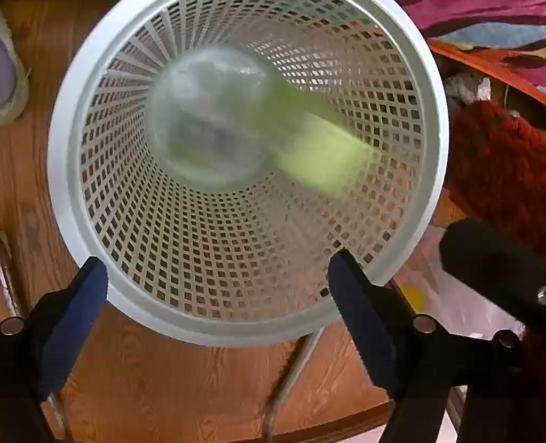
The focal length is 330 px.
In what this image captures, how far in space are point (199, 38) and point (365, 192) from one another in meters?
0.195

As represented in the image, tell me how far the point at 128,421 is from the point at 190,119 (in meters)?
0.651

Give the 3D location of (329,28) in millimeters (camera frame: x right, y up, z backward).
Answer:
(43, 128, -194)

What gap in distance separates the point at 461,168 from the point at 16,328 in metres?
0.381

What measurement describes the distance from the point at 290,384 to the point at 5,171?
2.022ft

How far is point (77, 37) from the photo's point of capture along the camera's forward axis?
0.267 meters

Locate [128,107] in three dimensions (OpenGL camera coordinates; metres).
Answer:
(-0.112, 0.089, -0.229)

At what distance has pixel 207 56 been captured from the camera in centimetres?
28.9

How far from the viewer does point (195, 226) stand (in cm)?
29.8

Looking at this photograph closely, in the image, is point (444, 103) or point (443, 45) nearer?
point (444, 103)

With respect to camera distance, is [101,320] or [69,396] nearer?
[101,320]

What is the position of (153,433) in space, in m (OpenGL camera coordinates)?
(-0.250, -0.512, -0.620)

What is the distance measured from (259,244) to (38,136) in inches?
11.13

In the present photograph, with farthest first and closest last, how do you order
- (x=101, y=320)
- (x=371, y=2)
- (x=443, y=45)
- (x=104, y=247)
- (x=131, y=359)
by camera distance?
(x=131, y=359) → (x=101, y=320) → (x=443, y=45) → (x=104, y=247) → (x=371, y=2)

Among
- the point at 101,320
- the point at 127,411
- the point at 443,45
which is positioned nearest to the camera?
the point at 443,45

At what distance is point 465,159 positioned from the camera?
0.310m

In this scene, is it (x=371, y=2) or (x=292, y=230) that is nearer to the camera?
(x=371, y=2)

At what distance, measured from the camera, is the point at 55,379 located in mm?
64

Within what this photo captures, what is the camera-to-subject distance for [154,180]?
0.976 ft

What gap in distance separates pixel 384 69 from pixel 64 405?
0.773 meters

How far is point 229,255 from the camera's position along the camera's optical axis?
28.7 centimetres

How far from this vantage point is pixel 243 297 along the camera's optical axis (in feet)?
0.813

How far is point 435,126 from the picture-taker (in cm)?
19.6
